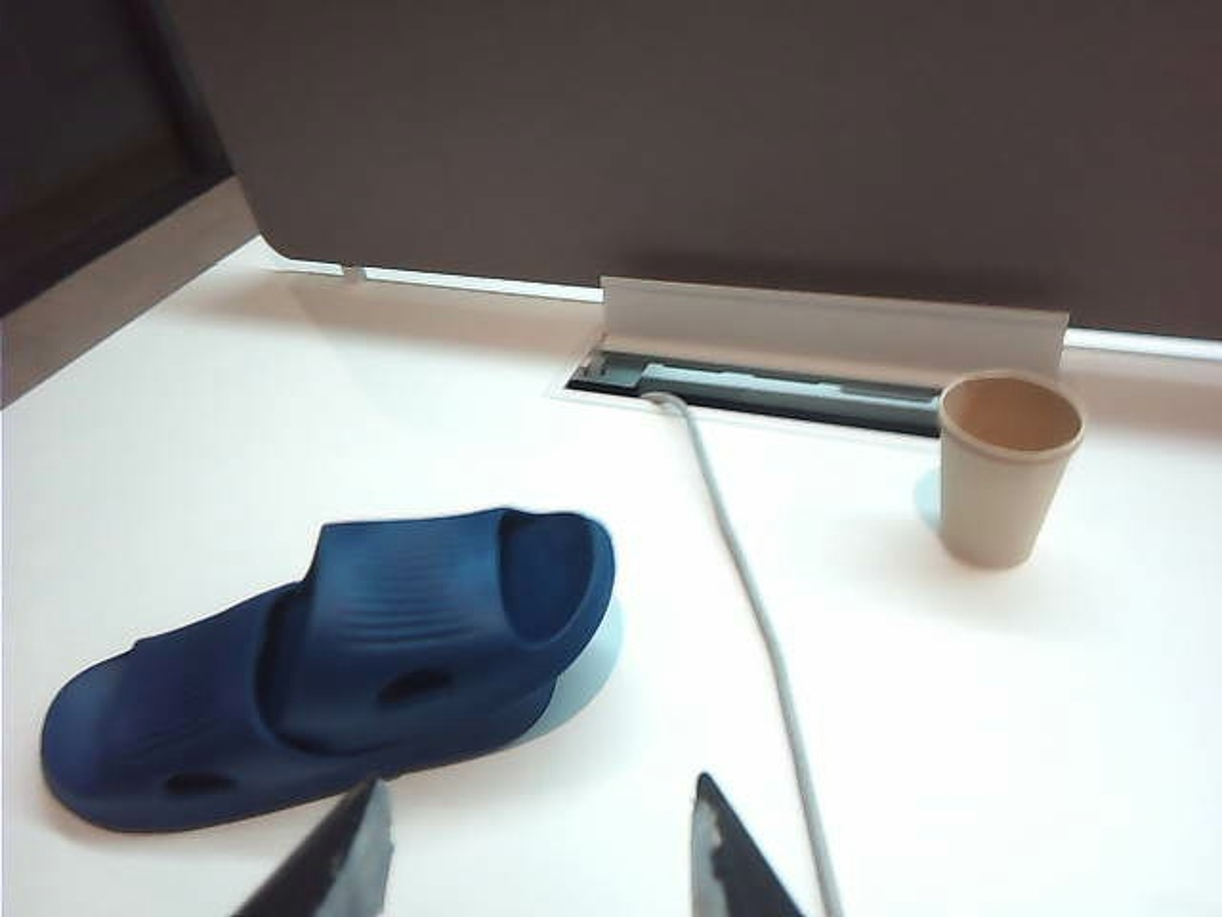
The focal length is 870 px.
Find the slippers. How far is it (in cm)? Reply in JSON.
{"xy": [344, 648], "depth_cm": 40.6}
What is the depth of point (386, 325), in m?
0.857
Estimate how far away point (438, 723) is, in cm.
43.2
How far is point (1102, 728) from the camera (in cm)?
43.5
